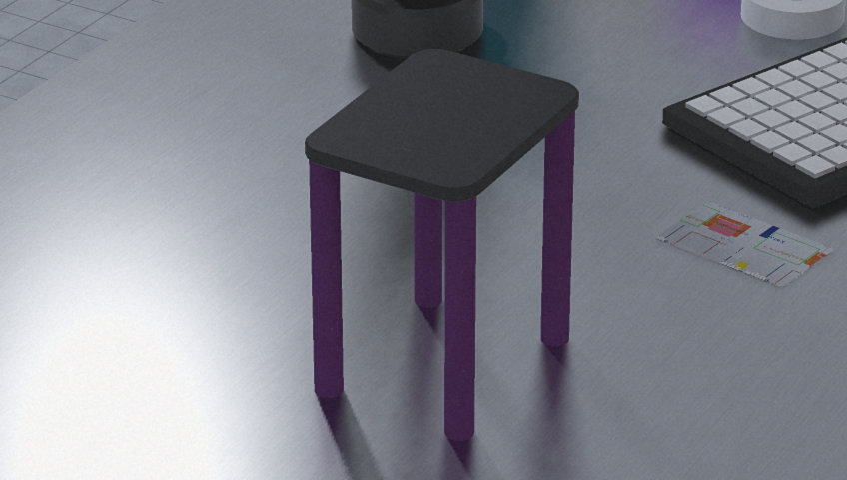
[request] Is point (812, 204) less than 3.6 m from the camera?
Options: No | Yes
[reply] Yes
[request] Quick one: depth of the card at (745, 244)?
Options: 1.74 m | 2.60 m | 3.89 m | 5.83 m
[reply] 1.74 m
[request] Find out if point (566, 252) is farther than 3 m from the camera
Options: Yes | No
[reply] No
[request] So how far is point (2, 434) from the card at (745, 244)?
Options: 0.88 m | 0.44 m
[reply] 0.44 m
